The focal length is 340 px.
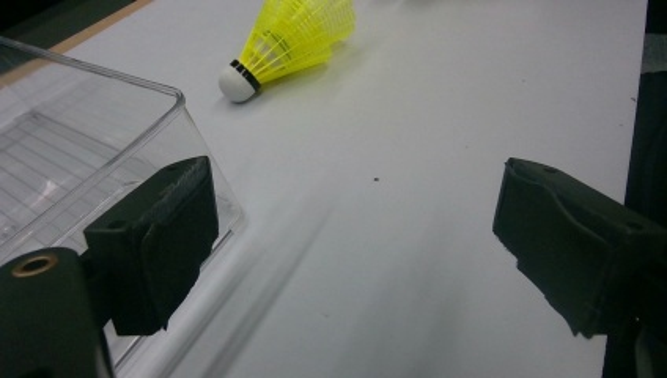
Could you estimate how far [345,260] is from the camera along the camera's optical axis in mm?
163

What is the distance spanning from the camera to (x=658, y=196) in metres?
0.160

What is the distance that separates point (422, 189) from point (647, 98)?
0.150 m

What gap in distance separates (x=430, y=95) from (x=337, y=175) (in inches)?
3.58

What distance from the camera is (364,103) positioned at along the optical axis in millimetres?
237

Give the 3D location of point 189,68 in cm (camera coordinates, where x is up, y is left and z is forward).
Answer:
(10.9, 13.0, 30.6)

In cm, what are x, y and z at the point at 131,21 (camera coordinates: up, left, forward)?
(19.9, 24.0, 40.2)

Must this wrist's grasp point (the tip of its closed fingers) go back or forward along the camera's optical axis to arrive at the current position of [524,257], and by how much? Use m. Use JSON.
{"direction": "back", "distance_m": 0.025}

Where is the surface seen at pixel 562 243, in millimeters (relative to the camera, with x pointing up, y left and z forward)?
(-12, -50, 74)

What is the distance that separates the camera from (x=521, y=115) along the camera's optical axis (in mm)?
206

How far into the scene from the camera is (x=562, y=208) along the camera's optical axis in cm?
7.4

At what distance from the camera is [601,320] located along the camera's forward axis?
68mm

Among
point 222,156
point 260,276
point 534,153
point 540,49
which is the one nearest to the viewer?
point 260,276

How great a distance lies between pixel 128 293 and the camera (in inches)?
2.62

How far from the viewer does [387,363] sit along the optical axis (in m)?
0.132

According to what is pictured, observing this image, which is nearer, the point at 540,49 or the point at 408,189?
the point at 408,189

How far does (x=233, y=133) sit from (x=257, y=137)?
2.0 cm

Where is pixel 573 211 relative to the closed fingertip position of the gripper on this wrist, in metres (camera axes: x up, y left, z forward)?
(-0.003, -0.041, -0.039)

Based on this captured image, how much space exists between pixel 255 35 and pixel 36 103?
0.589 ft

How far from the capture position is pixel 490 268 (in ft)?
0.490

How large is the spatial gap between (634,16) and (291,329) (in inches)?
12.88

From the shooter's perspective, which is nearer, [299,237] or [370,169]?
[299,237]

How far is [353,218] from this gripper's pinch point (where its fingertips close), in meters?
0.067

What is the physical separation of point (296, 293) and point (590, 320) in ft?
0.370

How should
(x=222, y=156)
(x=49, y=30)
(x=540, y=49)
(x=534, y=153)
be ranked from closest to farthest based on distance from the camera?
(x=534, y=153), (x=222, y=156), (x=540, y=49), (x=49, y=30)

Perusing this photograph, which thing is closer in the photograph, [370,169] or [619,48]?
[370,169]

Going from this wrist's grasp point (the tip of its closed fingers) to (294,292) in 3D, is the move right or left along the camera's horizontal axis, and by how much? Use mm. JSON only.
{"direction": "left", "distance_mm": 28}
